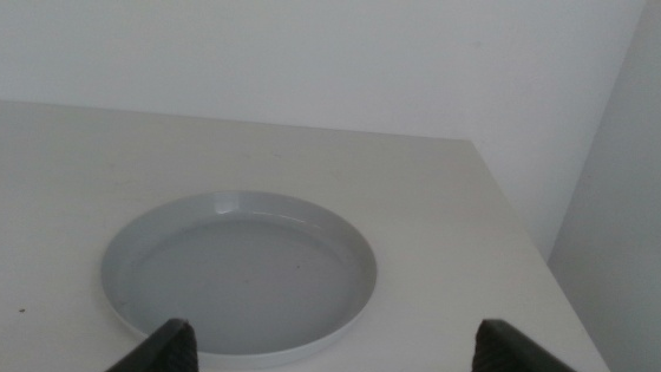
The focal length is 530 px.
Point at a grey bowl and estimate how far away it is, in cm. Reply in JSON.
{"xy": [248, 263], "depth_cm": 40.3}
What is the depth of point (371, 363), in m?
0.328
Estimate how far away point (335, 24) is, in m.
0.583
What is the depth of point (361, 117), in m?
0.642
